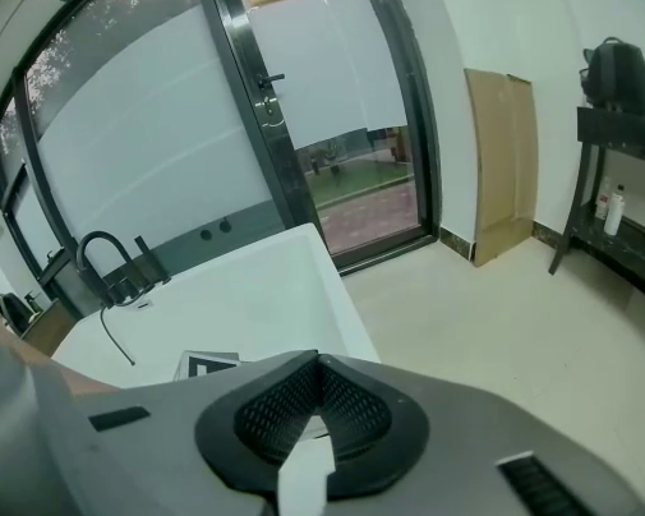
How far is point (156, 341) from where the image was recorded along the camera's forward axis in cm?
61.4

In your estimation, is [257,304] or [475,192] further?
[475,192]

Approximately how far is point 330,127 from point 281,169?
0.319m

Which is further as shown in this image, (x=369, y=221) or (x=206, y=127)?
(x=369, y=221)

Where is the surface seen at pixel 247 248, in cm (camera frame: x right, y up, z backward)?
(-24.4, 3.1, -60.2)

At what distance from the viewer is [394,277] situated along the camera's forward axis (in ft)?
3.565

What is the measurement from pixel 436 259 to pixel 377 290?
43.0 cm

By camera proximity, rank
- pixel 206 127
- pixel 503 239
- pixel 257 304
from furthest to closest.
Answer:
pixel 503 239
pixel 206 127
pixel 257 304

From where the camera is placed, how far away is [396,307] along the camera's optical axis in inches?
36.24

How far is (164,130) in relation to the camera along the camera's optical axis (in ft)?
2.316

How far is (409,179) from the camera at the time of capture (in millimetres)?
1049

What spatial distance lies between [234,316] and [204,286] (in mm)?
146

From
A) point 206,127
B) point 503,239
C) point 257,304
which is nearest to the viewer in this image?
point 257,304

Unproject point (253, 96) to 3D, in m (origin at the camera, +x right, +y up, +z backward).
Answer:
(-0.313, 0.733, -0.698)

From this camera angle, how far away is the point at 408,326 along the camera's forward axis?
0.816m

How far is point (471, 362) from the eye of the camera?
0.582m

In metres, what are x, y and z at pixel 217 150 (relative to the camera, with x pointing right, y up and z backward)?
(-0.519, 0.536, -0.818)

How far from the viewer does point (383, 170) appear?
100.0 cm

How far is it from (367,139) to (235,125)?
0.663 meters

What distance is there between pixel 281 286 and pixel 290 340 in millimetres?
239

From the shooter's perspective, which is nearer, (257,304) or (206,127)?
(257,304)

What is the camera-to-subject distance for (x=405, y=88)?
774 mm

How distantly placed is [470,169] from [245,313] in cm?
118.4
